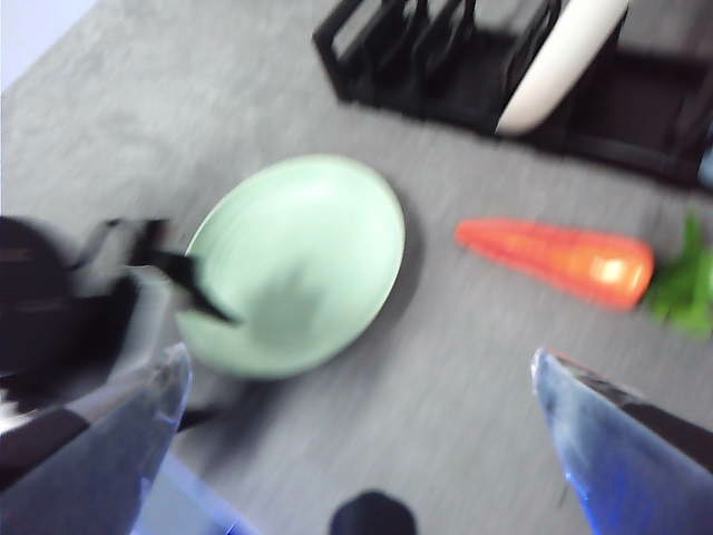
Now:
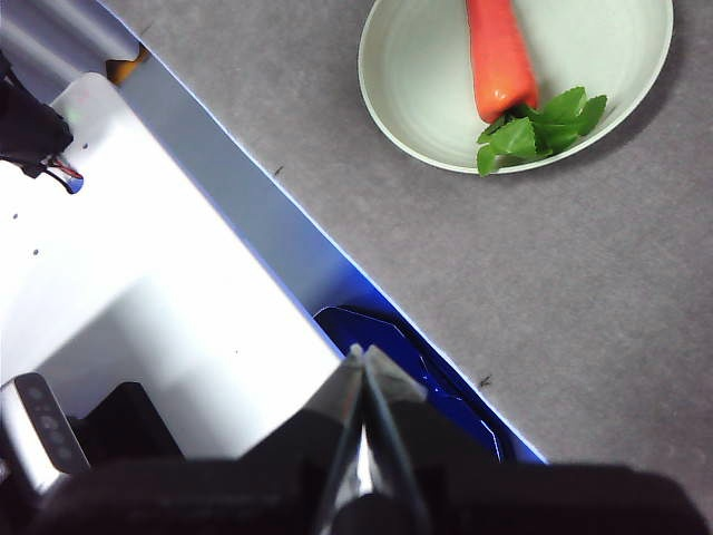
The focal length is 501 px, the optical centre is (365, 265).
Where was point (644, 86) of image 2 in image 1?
[392, 277]
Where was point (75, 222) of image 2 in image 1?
out of view
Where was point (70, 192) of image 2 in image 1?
out of view
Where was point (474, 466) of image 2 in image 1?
on the gripper
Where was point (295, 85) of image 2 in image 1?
hidden
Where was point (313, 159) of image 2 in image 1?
hidden
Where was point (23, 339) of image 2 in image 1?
out of view
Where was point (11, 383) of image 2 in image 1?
out of view
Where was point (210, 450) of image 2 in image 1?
out of view
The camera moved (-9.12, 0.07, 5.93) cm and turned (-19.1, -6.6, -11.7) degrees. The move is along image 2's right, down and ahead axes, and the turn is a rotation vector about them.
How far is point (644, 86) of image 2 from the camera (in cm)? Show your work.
Same point in image 1: (392, 277)
Lens distortion: small
Corrected for the turn = (392, 277) rotated by (19.1, 6.6, 11.7) degrees = (468, 117)
Parallax in x = 468 - 644 = -176 px
Pixels from centre = 468 - 365 = 103 px
Depth = (focal length * move right - pixels from centre * move ahead) / parallax = (501 * (-9.12) - 103 * 5.93) / (-176) = (-4569.12 - 610.79) / (-176) = -5179.91 / (-176) = 29.4 cm
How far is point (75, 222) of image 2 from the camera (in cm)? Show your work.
Same point in image 1: out of view, so can't triangulate
Estimated depth ~ 44.3 cm
